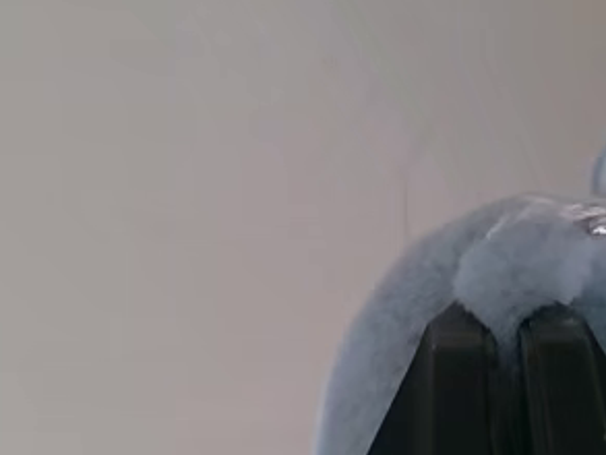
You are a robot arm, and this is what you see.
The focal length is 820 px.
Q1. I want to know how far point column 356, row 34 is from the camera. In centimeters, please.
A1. Close to 24.1 centimeters.

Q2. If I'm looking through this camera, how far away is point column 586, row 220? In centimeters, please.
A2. That's 12.0 centimeters.

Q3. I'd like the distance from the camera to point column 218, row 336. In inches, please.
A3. 10.1 inches.

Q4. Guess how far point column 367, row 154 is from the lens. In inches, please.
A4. Point column 367, row 154 sits about 9.1 inches away.

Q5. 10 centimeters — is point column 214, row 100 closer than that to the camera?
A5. No.

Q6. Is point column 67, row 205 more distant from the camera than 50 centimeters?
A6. No.

